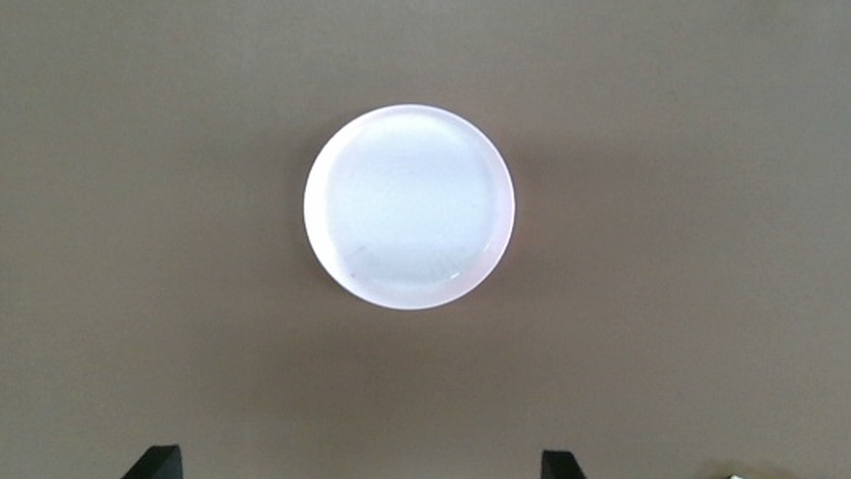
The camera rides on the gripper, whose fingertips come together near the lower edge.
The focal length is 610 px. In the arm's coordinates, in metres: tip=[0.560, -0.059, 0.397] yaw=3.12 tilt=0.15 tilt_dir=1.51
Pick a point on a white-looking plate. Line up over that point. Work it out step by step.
White-looking plate: at (408, 188)
Going straight down, the gripper lands at: (393, 190)
Gap right in the picture ≈ 0.013 m
Gap up in the picture ≈ 0.002 m
Picture right, in the arm's axes = (cos(yaw), sin(yaw)) = (cos(3.12), sin(3.12)) = (-1.000, 0.022)
Picture up, in the arm's axes = (-sin(yaw), cos(yaw)) = (-0.022, -1.000)
Move = gap right × picture right + gap up × picture up = 0.013 × (-1.000, 0.022) + 0.002 × (-0.022, -1.000) = (-0.013, -0.002) m
New position = tip + move = (0.560, -0.059) + (-0.013, -0.002) = (0.547, -0.061) m
Length of the move = √((-0.013)² + (-0.002)²) = 0.013 m
Lined up before moving (within 0.02 m)? 0.013 < 0.02, so yes
